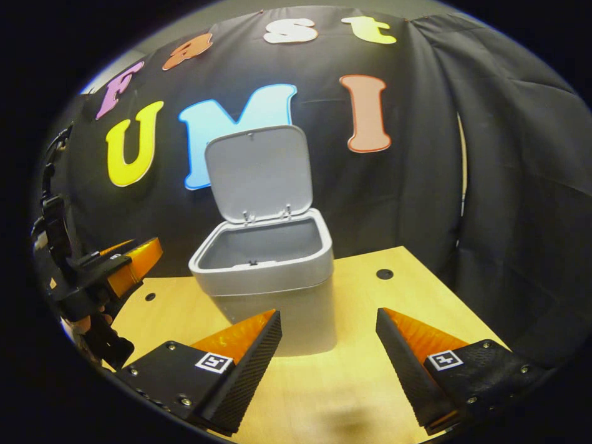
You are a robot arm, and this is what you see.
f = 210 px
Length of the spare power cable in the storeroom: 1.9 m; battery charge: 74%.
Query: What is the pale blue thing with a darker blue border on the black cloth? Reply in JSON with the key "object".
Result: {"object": "letter M"}
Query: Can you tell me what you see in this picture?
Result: A grey bin with its lid raised stands on a light wooden table between your gripper's orange and black fingers, with colourful letters on a black cloth behind it and another gripper at the left.
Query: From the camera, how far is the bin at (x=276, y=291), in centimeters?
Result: 25.0 cm
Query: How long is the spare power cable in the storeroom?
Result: The spare power cable is 1.9 m long.
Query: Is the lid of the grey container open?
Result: Yes, it's open.
